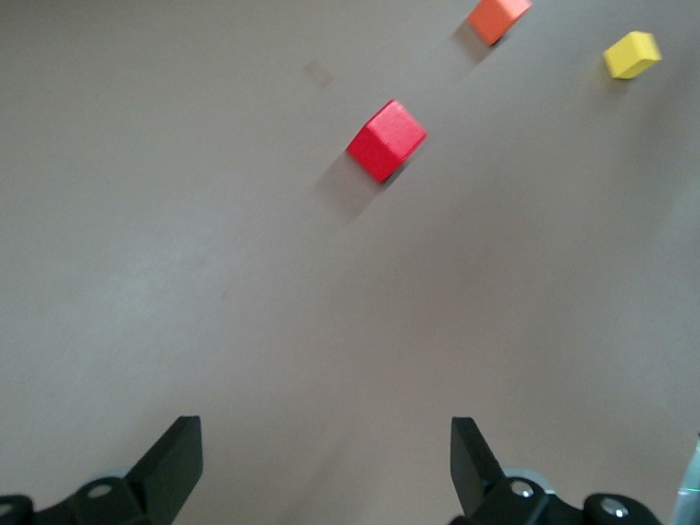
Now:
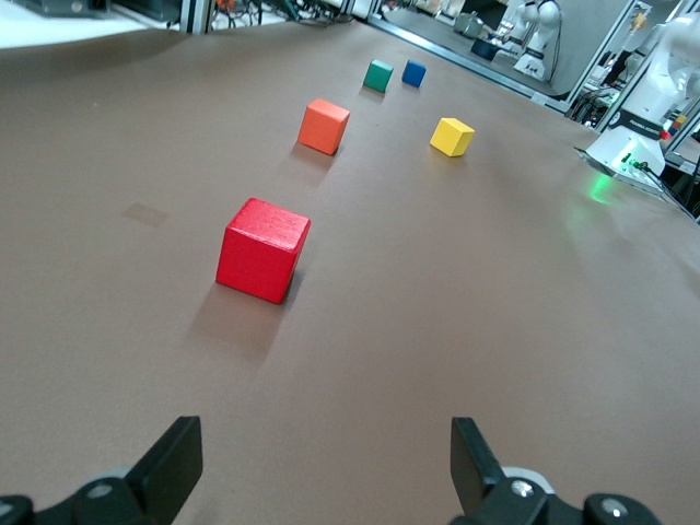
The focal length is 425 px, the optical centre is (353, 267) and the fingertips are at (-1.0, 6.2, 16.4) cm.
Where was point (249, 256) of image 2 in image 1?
[372, 148]
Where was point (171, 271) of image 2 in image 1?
[319, 132]
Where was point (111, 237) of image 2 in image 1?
[290, 89]
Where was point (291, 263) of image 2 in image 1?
[397, 165]
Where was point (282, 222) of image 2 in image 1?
[405, 130]
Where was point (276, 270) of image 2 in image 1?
[386, 164]
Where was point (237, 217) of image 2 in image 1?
[377, 114]
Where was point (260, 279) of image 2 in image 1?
[374, 164]
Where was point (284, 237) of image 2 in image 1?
[401, 145]
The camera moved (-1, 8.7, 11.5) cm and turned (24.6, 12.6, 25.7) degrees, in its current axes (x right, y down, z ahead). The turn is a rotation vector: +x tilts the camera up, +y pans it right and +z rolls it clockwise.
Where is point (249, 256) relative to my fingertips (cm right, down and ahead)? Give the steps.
Same point in image 1: (372, 148)
Lens distortion: small
Without the rotation = (372, 148) rotated by (-24.6, -12.6, -25.7) degrees = (267, 353)
Disparity in y = 353 - 256 = 97 px
Pixels from centre = 353 - 267 = 86 px
Depth = (focal length · move down - pixels from centre · move ahead) / disparity = (425 · 8.7 - 86 · 11.5) / 97 = (3697.5 - 989) / 97 = 2708.5 / 97 = 27.9 cm
Right of the camera = (x - centre x) · depth / focal length = (249 - 353) · 27.9 / 425 = -6.8 cm
Down from the camera = (y - centre y) · depth / focal length = (256 - 267) · 27.9 / 425 = -0.7 cm
From the fingertips = (right, down, depth) - fingertips = (-6.8, -0.7, 27.9) - (-1.0, 6.2, 16.4) = (-5.8, -6.9, 11.5) cm
Between the fingers? no
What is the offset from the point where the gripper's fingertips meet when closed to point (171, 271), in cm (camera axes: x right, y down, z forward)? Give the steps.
Same point in image 1: (319, 132)
Lens distortion: small
Without the rotation = (319, 132) rotated by (-24.6, -12.6, -25.7) degrees = (210, 362)
Disparity in y = 362 - 271 = 91 px
Pixels from centre = 362 - 267 = 95 px
Depth = (focal length · move down - pixels from centre · move ahead) / disparity = (425 · 8.7 - 95 · 11.5) / 91 = (3697.5 - 1092.5) / 91 = 2605 / 91 = 28.6 cm
Right of the camera = (x - centre x) · depth / focal length = (171 - 353) · 28.6 / 425 = -12.2 cm
Down from the camera = (y - centre y) · depth / focal length = (271 - 267) · 28.6 / 425 = 0.3 cm
From the fingertips = (right, down, depth) - fingertips = (-12.2, 0.3, 28.6) - (-1.0, 6.2, 16.4) = (-11.2, -5.9, 12.2) cm
Between the fingers? no
